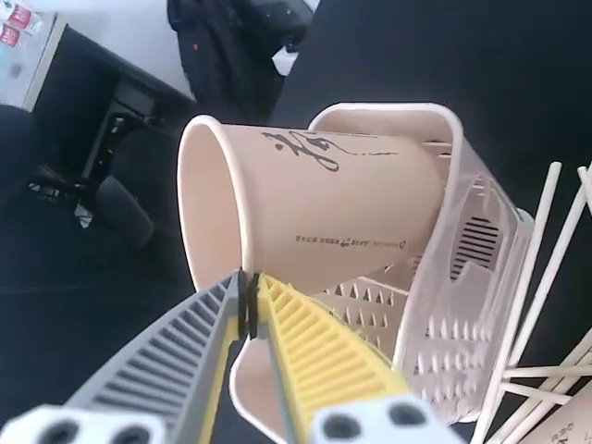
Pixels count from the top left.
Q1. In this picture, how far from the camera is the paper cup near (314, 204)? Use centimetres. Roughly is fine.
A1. The paper cup near (314, 204) sits about 15 cm away.

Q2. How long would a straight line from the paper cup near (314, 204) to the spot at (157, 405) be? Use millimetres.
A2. It's about 85 mm.

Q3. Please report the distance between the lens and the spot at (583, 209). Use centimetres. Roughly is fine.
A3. Roughly 27 cm.

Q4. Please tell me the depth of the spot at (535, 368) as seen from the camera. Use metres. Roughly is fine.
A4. Estimated at 0.26 m.

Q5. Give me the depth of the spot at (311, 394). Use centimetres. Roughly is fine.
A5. Close to 8 cm.

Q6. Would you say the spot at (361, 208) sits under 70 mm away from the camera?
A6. No.

